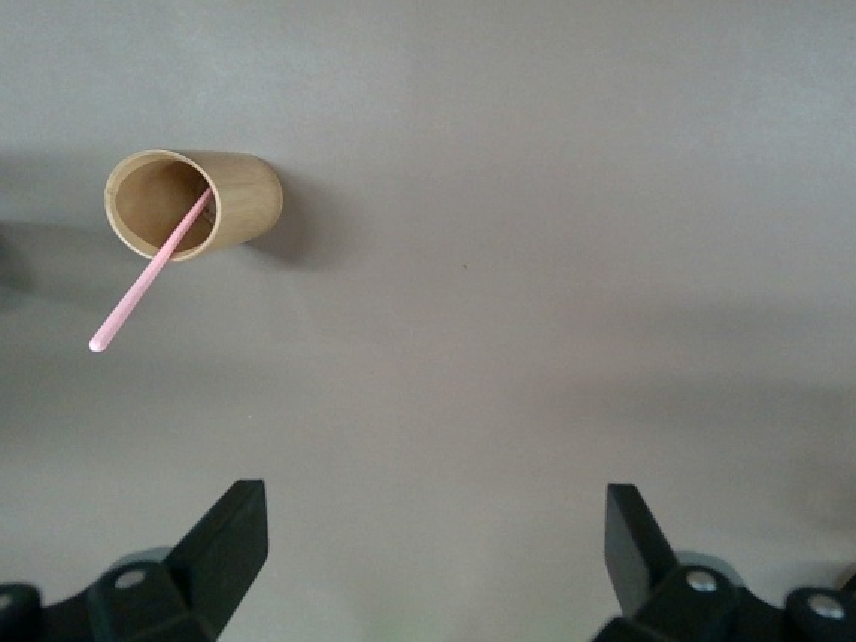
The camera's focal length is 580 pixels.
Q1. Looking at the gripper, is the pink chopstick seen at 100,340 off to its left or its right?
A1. Left.

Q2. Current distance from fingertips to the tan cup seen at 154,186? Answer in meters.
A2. Around 0.40 m.

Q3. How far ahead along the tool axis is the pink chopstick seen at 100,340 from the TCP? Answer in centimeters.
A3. Around 18 cm.

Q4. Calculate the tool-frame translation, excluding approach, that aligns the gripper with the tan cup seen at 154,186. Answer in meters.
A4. Left 0.24 m, up 0.10 m.

